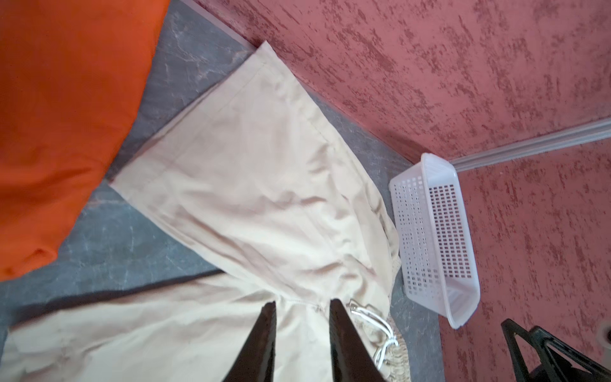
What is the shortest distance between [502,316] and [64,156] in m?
0.90

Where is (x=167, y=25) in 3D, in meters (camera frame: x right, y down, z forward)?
(-0.169, -0.191, 0.267)

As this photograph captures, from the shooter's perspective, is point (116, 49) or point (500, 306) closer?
point (116, 49)

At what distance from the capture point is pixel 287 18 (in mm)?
331

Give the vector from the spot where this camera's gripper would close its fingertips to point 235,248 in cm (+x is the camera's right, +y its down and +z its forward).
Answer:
(-8.5, 1.9, 17.7)

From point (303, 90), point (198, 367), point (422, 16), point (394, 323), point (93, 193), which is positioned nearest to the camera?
point (93, 193)

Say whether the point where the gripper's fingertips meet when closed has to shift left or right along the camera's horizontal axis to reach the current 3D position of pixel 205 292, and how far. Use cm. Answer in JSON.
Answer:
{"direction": "left", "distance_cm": 10.9}

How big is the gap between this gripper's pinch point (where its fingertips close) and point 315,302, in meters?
0.27

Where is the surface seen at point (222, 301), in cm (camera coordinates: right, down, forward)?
(-9.4, 12.2, 25.0)

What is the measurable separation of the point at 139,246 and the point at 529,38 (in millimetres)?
590

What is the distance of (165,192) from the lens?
23.2cm

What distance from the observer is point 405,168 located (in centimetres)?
66.0

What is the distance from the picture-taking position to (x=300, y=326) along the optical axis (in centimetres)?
31.3

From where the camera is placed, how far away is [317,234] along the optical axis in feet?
1.20

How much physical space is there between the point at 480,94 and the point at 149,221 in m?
0.61

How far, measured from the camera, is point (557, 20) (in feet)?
1.00

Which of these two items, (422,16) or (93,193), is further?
(422,16)

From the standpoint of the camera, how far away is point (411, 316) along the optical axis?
20.73 inches

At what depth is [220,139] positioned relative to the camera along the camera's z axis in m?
0.28

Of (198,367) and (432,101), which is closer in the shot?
(198,367)

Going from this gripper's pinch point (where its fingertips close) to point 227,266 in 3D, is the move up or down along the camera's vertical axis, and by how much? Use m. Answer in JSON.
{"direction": "down", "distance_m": 0.037}

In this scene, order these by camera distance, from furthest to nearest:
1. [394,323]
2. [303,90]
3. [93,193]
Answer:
[394,323]
[303,90]
[93,193]

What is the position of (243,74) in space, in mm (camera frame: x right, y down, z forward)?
(-91, -164, 326)

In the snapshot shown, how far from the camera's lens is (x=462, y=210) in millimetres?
619

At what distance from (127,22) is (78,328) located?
262 mm

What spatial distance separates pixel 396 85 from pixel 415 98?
2.47 inches

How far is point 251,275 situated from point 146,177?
6.29 inches
